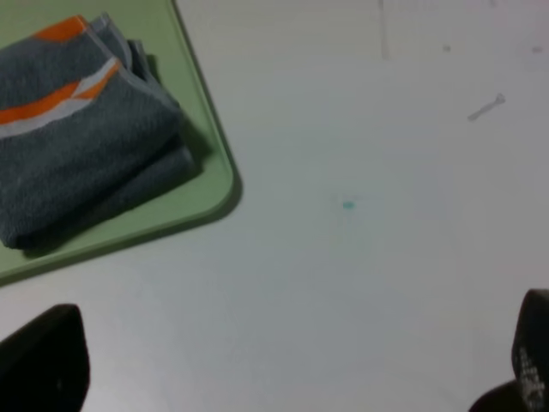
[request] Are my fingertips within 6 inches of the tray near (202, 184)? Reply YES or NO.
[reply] NO
